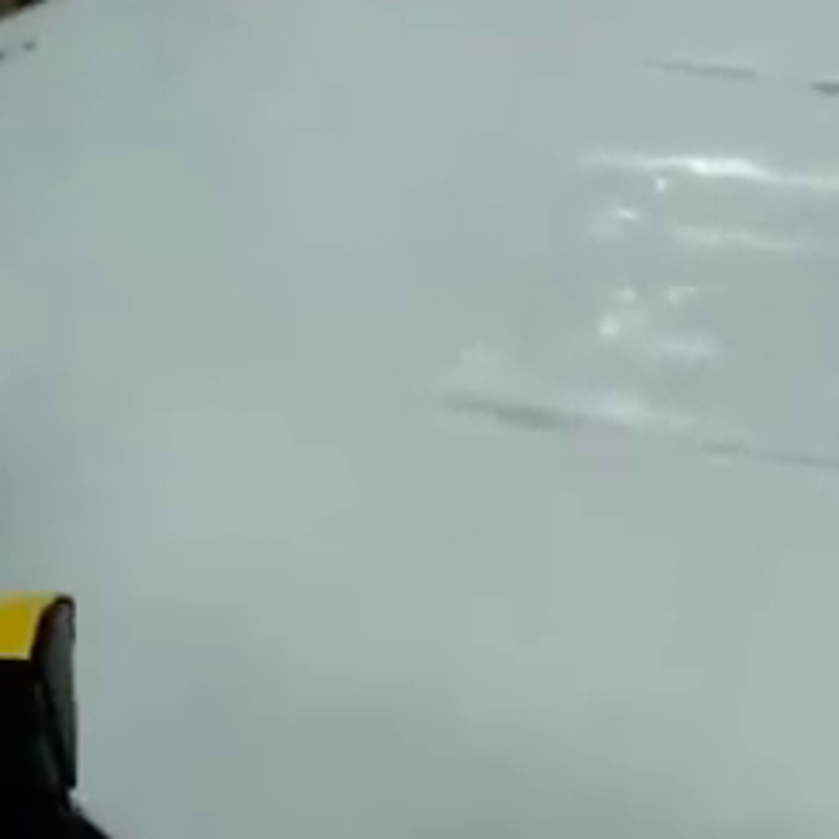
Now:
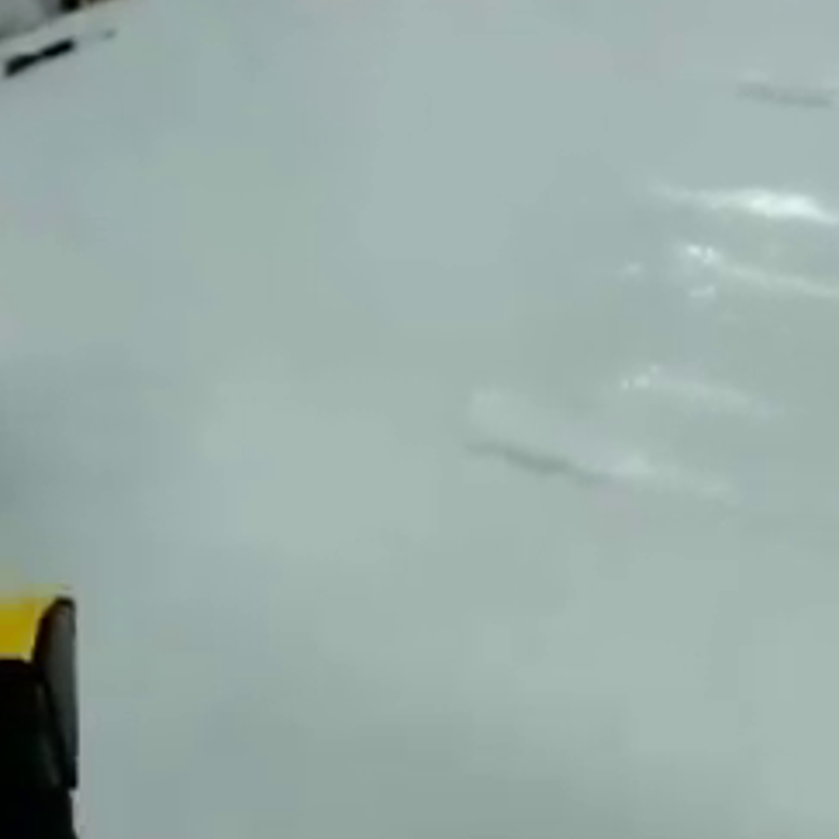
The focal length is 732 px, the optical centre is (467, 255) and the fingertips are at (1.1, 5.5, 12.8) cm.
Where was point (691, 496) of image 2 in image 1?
[656, 443]
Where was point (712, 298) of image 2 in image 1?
[655, 259]
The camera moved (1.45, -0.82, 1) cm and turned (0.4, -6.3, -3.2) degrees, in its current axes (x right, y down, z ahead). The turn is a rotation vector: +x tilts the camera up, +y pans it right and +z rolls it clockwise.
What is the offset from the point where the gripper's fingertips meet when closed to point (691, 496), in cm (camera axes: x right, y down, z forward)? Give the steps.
Same point in image 1: (656, 443)
Lens distortion: too large to triangulate
Depth by eye ≈ 21.8 cm
Right of the camera ≈ 7.2 cm
Down from the camera ≈ 7.7 cm
From the fingertips = (right, down, depth) - fingertips = (7.2, 7.7, 21.8) - (1.1, 5.5, 12.8) = (6.1, 2.2, 9.0) cm
Between the fingers? no
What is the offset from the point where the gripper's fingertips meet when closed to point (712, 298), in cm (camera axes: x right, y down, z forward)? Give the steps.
Same point in image 1: (655, 259)
Lens distortion: too large to triangulate
Depth by eye ≈ 30.5 cm
Right of the camera ≈ 10.7 cm
Down from the camera ≈ 1.9 cm
From the fingertips = (right, down, depth) - fingertips = (10.7, 1.9, 30.5) - (1.1, 5.5, 12.8) = (9.6, -3.6, 17.7) cm
Between the fingers? no
